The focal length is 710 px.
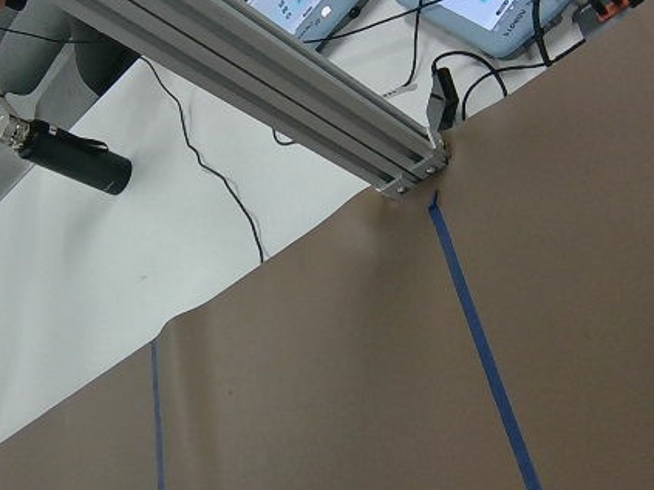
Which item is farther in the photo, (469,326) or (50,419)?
(50,419)

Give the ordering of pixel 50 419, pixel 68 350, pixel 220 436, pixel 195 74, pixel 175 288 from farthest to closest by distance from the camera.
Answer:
pixel 68 350
pixel 175 288
pixel 50 419
pixel 220 436
pixel 195 74

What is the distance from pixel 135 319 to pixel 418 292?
0.605m

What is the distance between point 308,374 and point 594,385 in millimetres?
261

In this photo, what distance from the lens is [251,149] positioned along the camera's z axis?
1011mm

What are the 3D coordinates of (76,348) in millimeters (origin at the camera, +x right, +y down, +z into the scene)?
(-414, 172, 1174)

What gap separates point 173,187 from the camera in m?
1.122

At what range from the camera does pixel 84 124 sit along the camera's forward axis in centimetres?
143.6

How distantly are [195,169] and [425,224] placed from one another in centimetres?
56.6

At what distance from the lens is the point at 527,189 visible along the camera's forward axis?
0.565 metres

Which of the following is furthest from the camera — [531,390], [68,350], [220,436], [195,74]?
[68,350]

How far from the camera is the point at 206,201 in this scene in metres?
1.050

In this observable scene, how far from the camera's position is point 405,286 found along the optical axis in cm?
61.7

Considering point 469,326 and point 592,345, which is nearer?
point 592,345

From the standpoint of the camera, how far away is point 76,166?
116.8 centimetres

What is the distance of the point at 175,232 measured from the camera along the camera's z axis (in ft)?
3.538

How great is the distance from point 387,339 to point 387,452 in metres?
0.091

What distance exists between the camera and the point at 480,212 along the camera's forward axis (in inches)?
23.16

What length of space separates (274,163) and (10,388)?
707 millimetres

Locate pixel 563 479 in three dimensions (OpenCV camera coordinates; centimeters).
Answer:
(15.3, 15.3, 48.6)

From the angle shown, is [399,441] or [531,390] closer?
[531,390]

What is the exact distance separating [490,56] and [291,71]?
34.0 centimetres

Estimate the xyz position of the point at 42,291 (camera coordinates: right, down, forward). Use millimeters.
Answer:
(-536, 88, 1326)
